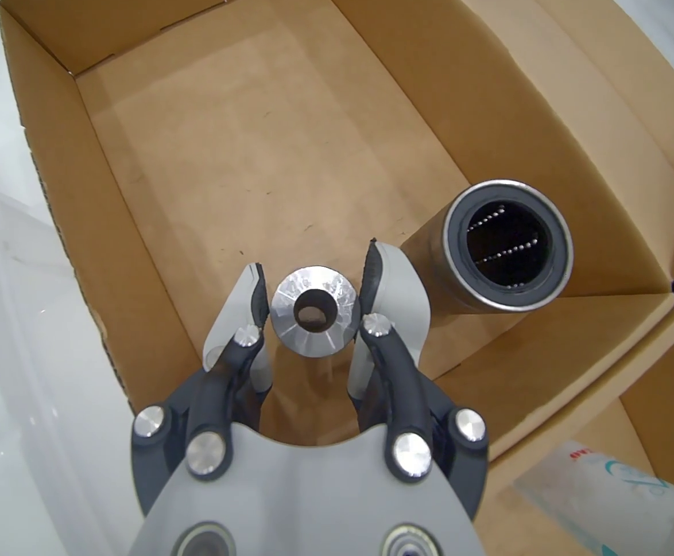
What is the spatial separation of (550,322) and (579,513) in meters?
0.086

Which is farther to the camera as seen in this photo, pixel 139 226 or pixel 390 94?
pixel 390 94

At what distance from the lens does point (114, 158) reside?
16.5cm

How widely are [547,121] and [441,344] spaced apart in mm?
127

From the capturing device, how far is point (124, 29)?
6.38 inches

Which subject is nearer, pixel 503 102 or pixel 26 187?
pixel 503 102

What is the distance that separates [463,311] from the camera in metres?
0.122

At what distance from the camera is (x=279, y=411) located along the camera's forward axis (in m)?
0.154

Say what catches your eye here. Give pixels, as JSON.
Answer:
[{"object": "small silver metal bushing", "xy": [337, 294]}]

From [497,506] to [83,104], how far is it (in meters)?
0.372

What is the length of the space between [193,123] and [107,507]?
0.245 meters

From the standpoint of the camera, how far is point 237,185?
0.170 meters

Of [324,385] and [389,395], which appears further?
[324,385]

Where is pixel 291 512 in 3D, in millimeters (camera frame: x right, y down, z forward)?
(-9, 44, 50)

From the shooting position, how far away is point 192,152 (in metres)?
0.170

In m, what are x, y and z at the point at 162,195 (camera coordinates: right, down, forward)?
(-0.113, -0.053, 0.165)

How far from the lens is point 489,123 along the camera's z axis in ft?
0.489

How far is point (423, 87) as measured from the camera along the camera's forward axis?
0.172 m
